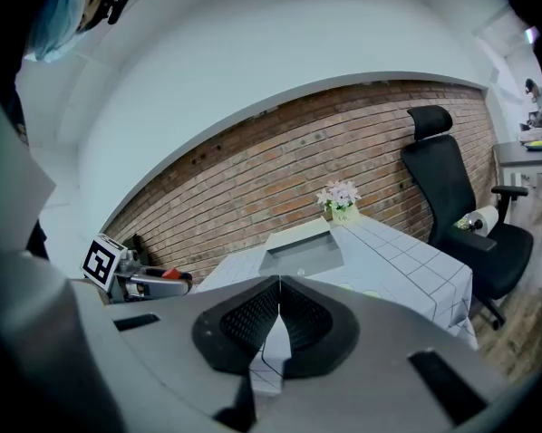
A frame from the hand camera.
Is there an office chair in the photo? Yes, a black one.
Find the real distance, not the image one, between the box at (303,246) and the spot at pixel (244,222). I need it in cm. 41.4 centimeters
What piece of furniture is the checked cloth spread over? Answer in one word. Table
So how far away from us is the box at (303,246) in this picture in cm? 47.8 centimeters
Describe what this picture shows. A wide-angle view past a gripper shows a table with a white checked cloth, a shallow tray or box and a pot of pale flowers, with a brick wall behind and a black office chair to the right.
